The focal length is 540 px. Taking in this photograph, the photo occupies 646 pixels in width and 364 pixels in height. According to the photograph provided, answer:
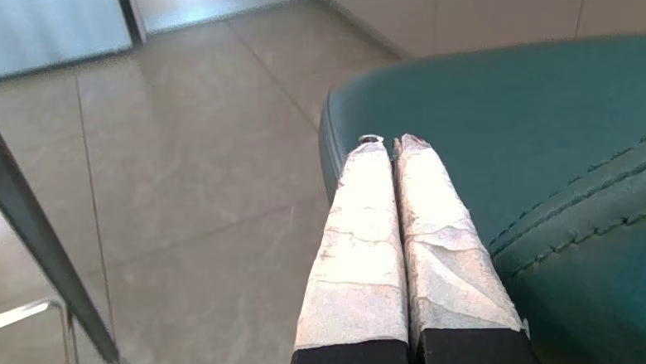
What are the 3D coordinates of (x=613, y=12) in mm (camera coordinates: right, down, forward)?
(510, -298, 916)

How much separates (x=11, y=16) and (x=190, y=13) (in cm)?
63.9

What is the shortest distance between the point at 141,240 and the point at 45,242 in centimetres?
46.3

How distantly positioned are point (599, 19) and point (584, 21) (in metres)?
0.036

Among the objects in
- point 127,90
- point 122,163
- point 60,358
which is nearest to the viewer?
point 60,358

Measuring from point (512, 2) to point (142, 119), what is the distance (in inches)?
44.41

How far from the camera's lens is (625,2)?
2.905 ft

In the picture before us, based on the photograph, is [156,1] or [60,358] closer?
[60,358]

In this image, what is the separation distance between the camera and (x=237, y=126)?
1.627 meters

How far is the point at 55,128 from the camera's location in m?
1.687

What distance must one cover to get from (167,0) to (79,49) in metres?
0.386

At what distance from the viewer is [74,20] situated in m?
1.933

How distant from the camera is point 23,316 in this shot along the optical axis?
35.68 inches

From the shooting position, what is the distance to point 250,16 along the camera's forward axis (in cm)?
226.0

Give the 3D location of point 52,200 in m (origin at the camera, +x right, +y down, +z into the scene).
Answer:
(-0.696, 0.048, 1.405)

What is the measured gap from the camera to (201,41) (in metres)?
2.106

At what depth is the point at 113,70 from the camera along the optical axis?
6.482ft

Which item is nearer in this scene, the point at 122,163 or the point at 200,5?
the point at 122,163

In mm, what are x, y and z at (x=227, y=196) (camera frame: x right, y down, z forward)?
(-238, 38, 1363)

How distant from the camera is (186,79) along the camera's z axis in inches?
74.21

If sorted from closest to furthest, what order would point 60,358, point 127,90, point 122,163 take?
point 60,358, point 122,163, point 127,90

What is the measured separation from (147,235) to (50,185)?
38.6 cm
